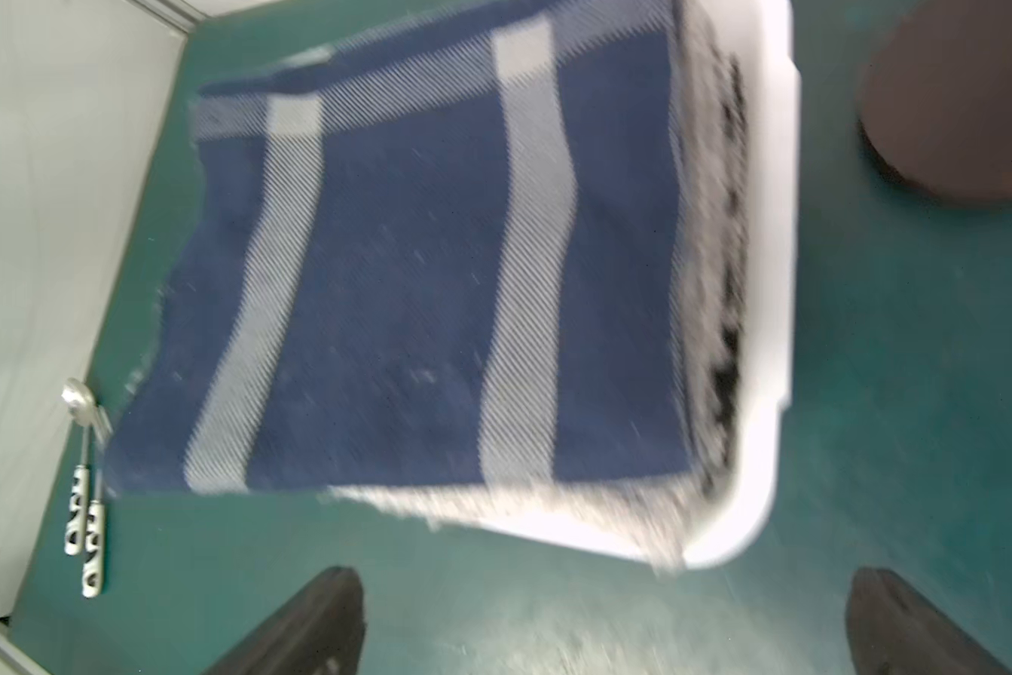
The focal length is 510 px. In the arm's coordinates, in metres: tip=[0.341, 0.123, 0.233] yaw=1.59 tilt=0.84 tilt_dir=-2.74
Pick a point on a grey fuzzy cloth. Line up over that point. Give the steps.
Grey fuzzy cloth: at (648, 509)
Where the gripper would land: (714, 546)
Offset right in the image ≈ -0.021 m
Offset up in the image ≈ 0.013 m
Image right, in the arm's axes = (cos(yaw), sin(yaw)) = (cos(1.59), sin(1.59)) = (-0.019, 1.000)
Image up, in the arm's axes = (-sin(yaw), cos(yaw)) = (-1.000, -0.019)
Move = offset right * image right + offset up * image up = -0.021 * (-0.019, 1.000) + 0.013 * (-1.000, -0.019) = (-0.013, -0.021) m
Goal = tip + move = (0.341, 0.123) + (-0.013, -0.021) = (0.328, 0.102) m
Length of the move = sqrt((-0.013)^2 + (-0.021)^2) = 0.025 m
Lined up before the move (within 0.02 m)? 0.025 >= 0.02, so no
